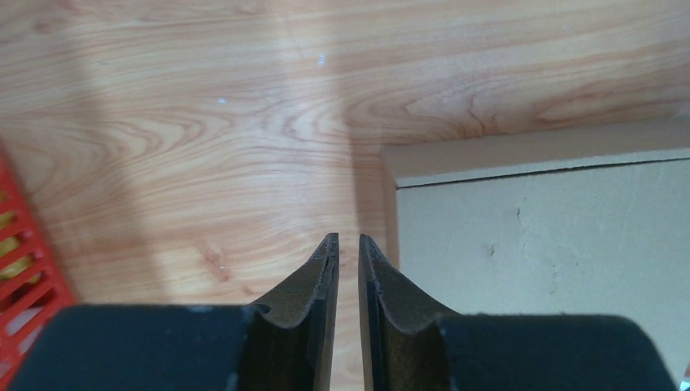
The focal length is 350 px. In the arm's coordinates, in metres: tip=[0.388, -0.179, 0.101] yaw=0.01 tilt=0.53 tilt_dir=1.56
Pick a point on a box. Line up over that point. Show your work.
Box: at (538, 219)
Going straight down, the gripper lands at: (346, 178)
Offset right in the picture: about 0.098 m
Offset up in the picture: about -0.002 m
Picture right, in the arm's axes = (cos(yaw), sin(yaw)) = (cos(0.01), sin(0.01)) = (1.000, 0.010)
Picture up, in the arm's axes = (-sin(yaw), cos(yaw)) = (-0.010, 1.000)
Move = offset right * picture right + offset up * picture up = 0.098 * (1.000, 0.010) + (-0.002) * (-0.010, 1.000) = (0.098, -0.001) m
New position = tip + move = (0.388, -0.179) + (0.098, -0.001) = (0.486, -0.180) m
Length of the move = sqrt(0.098^2 + (-0.001)^2) = 0.098 m
Lined up before moving (within 0.02 m)? 0.098 >= 0.02, so no
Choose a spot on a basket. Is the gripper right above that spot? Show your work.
Basket: at (34, 291)
Going straight down, the gripper lands at: (346, 178)
Offset right in the picture: about -0.196 m
Offset up in the picture: about -0.065 m
Picture right, in the arm's axes = (cos(yaw), sin(yaw)) = (cos(0.01), sin(0.01)) = (1.000, 0.010)
Picture up, in the arm's axes = (-sin(yaw), cos(yaw)) = (-0.010, 1.000)
Move = offset right * picture right + offset up * picture up = -0.196 * (1.000, 0.010) + (-0.065) * (-0.010, 1.000) = (-0.195, -0.067) m
New position = tip + move = (0.388, -0.179) + (-0.195, -0.067) = (0.193, -0.246) m
Length of the move = sqrt((-0.195)^2 + (-0.067)^2) = 0.206 m
Lined up (within 0.02 m)? 0.206 >= 0.02, so no
